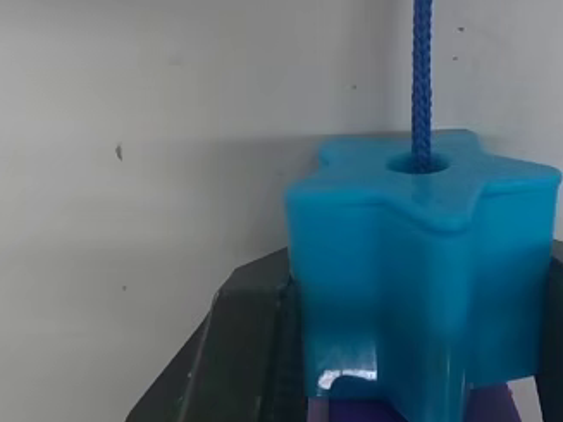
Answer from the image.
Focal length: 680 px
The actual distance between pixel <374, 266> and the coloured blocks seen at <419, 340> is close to 10mm.
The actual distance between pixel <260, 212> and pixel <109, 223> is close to 23mm.
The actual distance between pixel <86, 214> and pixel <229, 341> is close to 43mm.
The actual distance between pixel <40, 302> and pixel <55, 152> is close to 26mm.
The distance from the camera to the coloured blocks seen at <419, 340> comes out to 77mm.
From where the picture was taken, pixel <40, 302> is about 113mm away.
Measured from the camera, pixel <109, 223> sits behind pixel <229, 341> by 34mm.
